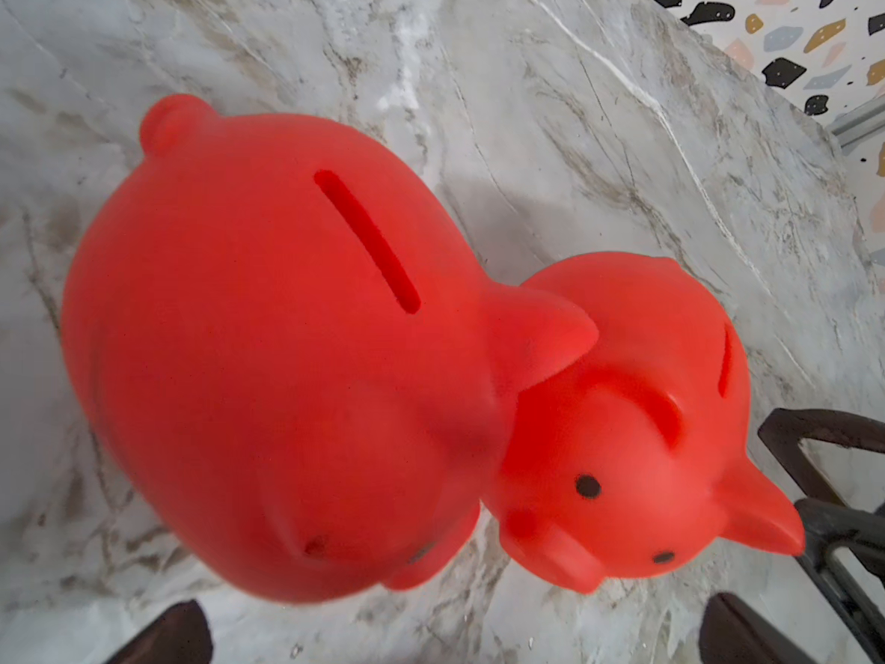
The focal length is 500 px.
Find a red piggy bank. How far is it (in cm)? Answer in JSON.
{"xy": [303, 358], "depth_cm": 9.1}
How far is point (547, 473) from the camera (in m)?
0.155
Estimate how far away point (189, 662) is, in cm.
8.9
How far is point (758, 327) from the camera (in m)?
0.407
